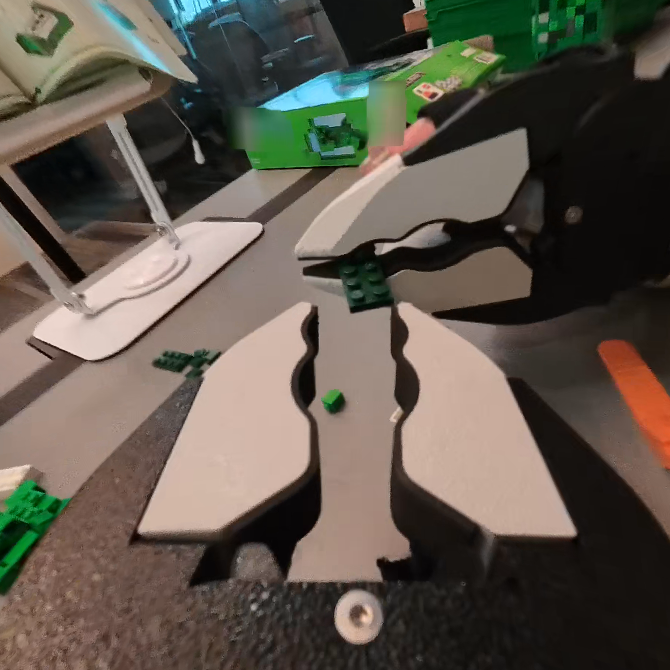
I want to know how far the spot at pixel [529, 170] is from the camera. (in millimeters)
About 136 mm.

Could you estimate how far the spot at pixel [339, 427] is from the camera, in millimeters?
218 mm or so.

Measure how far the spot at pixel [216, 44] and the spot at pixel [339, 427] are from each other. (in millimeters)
Best guess: 3981 mm.

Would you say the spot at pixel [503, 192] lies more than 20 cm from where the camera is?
No

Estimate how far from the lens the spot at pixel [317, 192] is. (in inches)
Roughly 19.6 in from the viewpoint.

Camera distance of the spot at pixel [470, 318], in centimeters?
About 16.7 cm from the camera.

